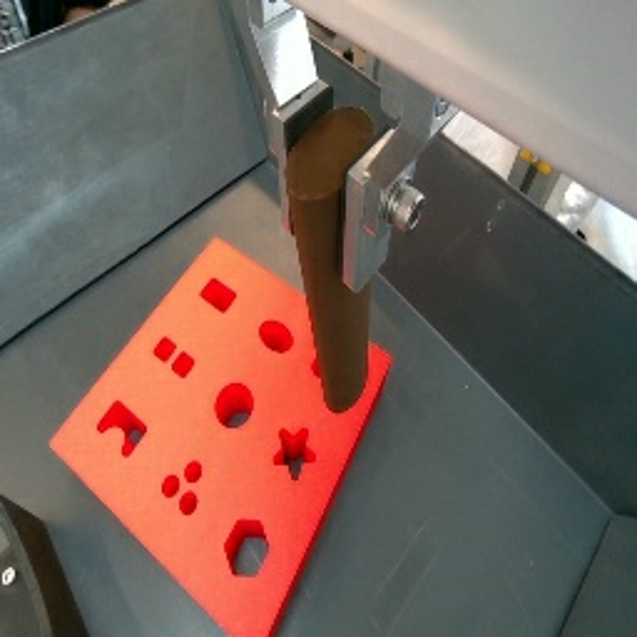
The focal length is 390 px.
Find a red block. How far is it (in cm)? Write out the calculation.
Location: (175, 424)
Endpoints: (118, 358), (326, 507)
Apparent size = √((326 - 118)² + (507 - 358)²) = 256 px
Real size ≈ 22.6 cm
Distance = focal length × real size / apparent size = 390 × 22.6 / 256 = 34.4 cm
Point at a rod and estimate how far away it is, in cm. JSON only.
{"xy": [337, 299], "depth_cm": 15.6}
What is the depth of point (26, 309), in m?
0.441
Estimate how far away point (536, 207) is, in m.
0.346
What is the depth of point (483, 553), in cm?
35.7
